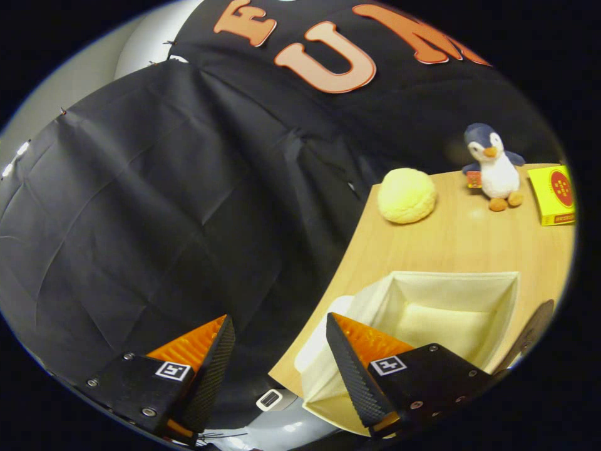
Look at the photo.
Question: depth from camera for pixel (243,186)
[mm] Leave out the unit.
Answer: 759

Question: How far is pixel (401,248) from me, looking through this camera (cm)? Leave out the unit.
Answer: 49

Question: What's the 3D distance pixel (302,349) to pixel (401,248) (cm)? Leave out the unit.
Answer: 42

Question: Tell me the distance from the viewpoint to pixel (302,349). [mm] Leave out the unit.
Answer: 489

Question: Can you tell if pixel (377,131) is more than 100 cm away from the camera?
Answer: No

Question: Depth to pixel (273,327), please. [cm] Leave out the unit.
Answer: 77

